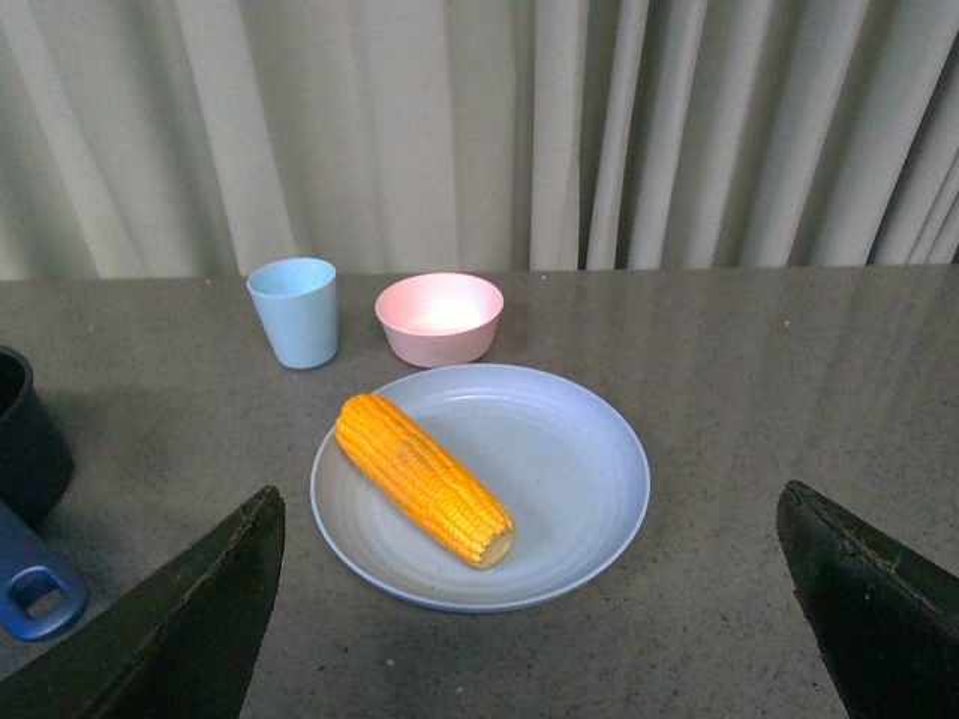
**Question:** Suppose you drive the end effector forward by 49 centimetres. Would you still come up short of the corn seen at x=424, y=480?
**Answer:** nope

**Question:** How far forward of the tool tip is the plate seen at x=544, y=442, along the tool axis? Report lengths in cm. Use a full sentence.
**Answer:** Moving straight along its axis, the tool tip reaches the level of the plate seen at x=544, y=442 after 29.1 centimetres.

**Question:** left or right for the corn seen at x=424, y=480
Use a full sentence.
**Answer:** Relative to the gripper, the corn seen at x=424, y=480 is on the left.

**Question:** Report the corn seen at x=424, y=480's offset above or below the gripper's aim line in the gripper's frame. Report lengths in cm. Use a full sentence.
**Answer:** For the arm to point straight at the corn seen at x=424, y=480, its up/down shift in the end effector's frame is 17.5 centimetres down.

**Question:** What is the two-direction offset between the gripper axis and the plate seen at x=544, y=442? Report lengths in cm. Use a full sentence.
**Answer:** Aligning the claw with the plate seen at x=544, y=442 in gripper coordinates takes 4.0 centimetres right and 20.9 centimetres down.

